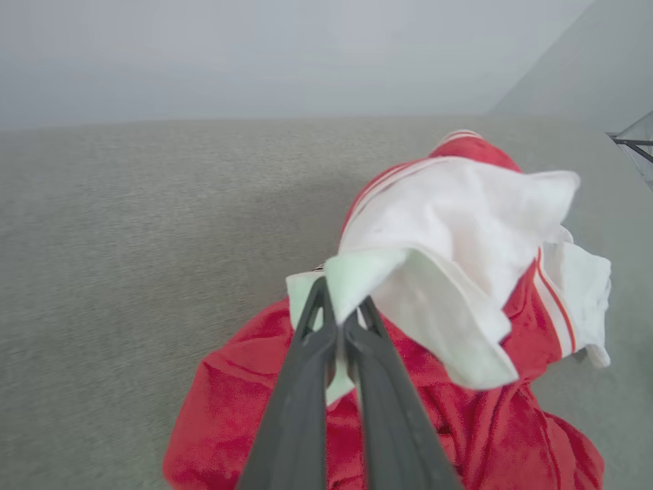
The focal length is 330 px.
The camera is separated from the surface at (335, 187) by 281 mm.
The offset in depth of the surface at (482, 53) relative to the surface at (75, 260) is 282 mm.
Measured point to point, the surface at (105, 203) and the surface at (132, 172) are 30 mm apart.
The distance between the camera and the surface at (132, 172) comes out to 237 mm.
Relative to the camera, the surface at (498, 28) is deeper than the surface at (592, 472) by 237 mm.
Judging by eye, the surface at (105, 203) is 221 mm from the camera.
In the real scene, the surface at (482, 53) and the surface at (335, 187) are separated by 389 mm, point to point.
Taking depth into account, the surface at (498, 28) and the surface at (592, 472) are 524 mm apart.
